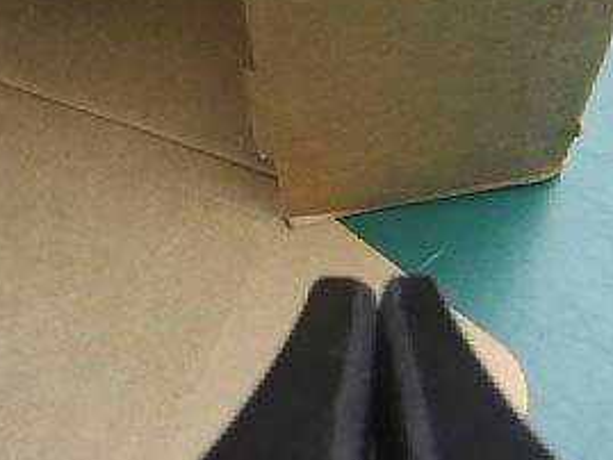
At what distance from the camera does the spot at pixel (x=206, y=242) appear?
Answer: ~39 cm
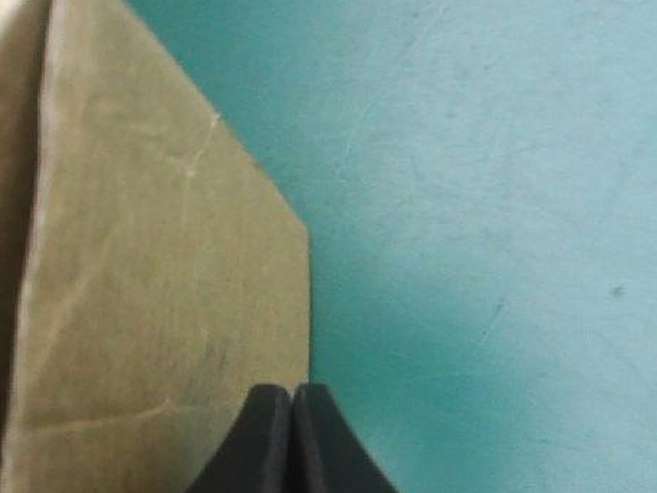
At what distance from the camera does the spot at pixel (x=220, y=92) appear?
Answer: ~27 cm
